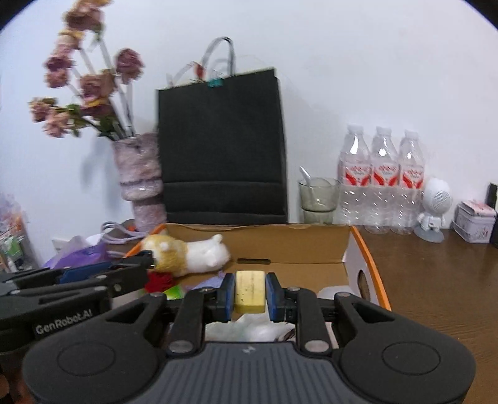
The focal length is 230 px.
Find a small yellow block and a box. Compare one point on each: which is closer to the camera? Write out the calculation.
Small yellow block: pixel (249, 282), depth ≈ 12.4 cm
Box: pixel (312, 257), depth ≈ 36.7 cm
Compare the depths: 12.4 < 36.7
Closer: small yellow block
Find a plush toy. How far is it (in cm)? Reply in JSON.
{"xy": [177, 257], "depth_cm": 31.2}
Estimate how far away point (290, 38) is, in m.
0.365
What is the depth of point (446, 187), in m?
0.351
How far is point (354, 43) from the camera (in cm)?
33.3
